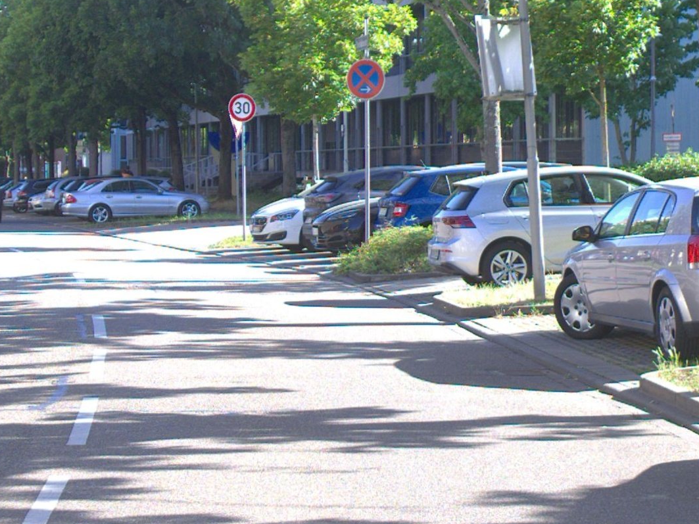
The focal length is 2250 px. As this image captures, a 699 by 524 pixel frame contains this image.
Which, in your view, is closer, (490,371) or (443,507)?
(443,507)

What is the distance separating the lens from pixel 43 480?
11.5 meters

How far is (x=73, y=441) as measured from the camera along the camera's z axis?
13.2 meters

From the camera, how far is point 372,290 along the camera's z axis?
29420 mm

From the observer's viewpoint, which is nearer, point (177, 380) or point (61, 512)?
point (61, 512)

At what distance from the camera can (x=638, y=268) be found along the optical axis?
756 inches

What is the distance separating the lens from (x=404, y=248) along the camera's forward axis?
107ft

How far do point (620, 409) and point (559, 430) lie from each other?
1522 mm

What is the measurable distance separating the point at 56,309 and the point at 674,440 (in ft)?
41.6

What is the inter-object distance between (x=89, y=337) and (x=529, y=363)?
14.6 feet

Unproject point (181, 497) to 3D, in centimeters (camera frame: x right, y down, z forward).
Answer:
(-82, 114, 1100)

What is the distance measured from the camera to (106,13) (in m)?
67.7

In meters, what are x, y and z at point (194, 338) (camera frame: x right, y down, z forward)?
(-1.47, 0.71, 21.30)

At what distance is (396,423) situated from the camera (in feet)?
46.9

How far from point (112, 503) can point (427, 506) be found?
4.91 ft

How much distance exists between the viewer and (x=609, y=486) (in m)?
11.6

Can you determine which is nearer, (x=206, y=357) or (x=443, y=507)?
(x=443, y=507)

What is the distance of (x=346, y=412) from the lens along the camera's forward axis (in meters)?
15.0

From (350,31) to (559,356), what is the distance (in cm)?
2972

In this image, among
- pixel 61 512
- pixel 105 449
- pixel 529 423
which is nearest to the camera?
pixel 61 512

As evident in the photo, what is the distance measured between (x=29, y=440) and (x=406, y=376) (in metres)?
5.02

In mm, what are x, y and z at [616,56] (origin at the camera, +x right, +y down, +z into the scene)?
(5055, -3856, 42620)

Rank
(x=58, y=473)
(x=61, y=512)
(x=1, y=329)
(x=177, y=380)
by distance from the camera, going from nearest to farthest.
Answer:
1. (x=61, y=512)
2. (x=58, y=473)
3. (x=177, y=380)
4. (x=1, y=329)
